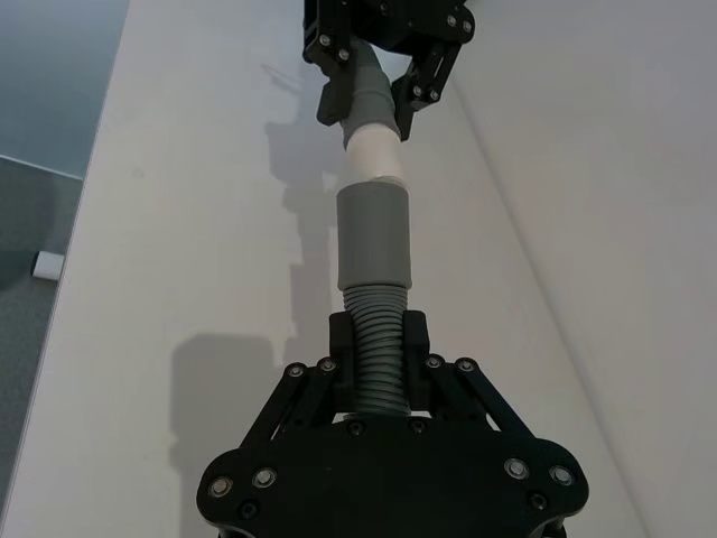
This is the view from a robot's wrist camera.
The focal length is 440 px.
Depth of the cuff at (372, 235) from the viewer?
17.6cm
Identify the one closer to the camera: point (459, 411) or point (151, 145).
point (459, 411)
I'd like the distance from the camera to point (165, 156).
28.9cm
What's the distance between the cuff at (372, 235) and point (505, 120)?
52.0cm
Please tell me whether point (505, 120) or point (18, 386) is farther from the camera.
point (18, 386)
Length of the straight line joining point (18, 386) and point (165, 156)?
72.8cm
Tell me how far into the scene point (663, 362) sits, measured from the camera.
41.0cm
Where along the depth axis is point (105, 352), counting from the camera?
20.4cm
